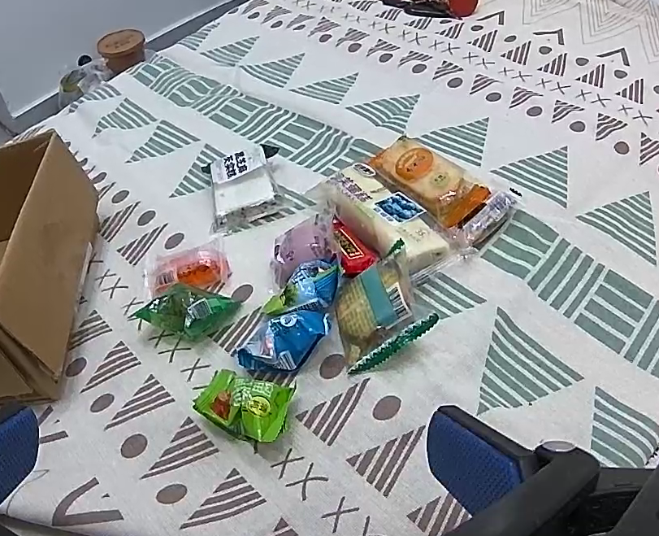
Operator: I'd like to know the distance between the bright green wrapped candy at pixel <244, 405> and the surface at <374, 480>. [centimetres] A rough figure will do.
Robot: ~8 cm.
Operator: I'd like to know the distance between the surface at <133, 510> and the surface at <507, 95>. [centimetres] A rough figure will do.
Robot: ~47 cm.
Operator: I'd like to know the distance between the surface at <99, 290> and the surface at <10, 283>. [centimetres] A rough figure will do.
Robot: ~11 cm.
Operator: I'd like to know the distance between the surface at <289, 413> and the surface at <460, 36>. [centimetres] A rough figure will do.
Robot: ~49 cm.
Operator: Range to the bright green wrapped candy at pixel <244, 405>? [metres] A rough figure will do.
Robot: ~0.32 m.
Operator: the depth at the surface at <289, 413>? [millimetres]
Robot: ~343 mm.
